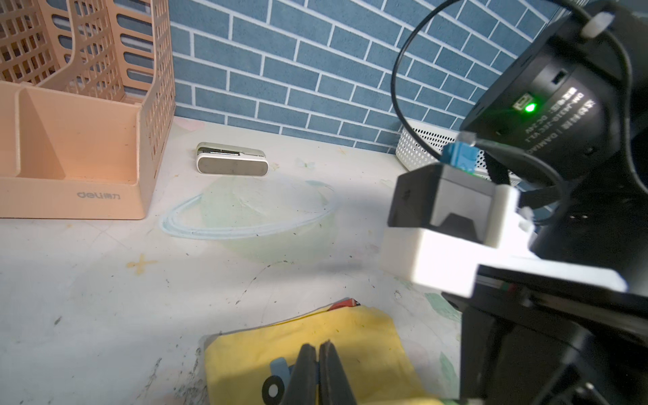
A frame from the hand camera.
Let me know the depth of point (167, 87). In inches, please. About 14.9 inches.
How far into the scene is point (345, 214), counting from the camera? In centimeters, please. About 37.6 centimeters.
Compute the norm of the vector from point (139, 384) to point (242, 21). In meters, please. About 0.500 meters.
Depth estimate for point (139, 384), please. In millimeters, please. About 159 millimeters.
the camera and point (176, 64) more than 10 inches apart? Yes.
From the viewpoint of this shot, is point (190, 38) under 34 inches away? Yes.
